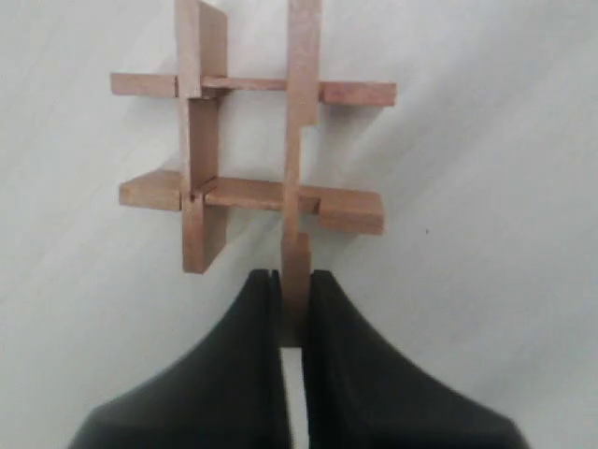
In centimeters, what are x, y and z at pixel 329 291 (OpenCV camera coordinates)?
(0.7, 2.0, 10.3)

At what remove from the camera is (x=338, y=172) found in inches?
5.67

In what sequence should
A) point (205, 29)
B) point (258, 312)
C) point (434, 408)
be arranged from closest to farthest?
point (434, 408), point (258, 312), point (205, 29)

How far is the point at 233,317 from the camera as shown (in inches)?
3.53

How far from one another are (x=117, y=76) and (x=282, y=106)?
4.7cm

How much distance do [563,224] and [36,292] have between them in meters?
0.180

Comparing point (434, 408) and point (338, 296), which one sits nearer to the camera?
point (434, 408)

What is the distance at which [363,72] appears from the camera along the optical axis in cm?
13.5

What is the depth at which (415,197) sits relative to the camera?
0.470 ft

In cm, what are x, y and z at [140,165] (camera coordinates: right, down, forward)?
(-5.1, -1.3, 15.2)

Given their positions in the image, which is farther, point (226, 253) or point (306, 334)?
point (226, 253)

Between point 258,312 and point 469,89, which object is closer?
point 258,312

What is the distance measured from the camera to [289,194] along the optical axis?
109 mm

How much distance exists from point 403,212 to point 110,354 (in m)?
0.119

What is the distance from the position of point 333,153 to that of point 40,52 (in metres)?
0.097

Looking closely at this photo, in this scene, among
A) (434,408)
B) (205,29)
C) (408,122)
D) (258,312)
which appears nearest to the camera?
(434,408)

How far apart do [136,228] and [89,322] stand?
4.3cm

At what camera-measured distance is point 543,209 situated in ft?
0.457

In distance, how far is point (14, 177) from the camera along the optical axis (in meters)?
0.159

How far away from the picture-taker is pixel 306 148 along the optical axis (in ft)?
0.470

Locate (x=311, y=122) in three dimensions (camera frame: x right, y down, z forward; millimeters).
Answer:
(3, -18, 103)

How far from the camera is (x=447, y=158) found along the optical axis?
0.139 m

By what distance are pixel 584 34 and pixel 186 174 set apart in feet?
0.374
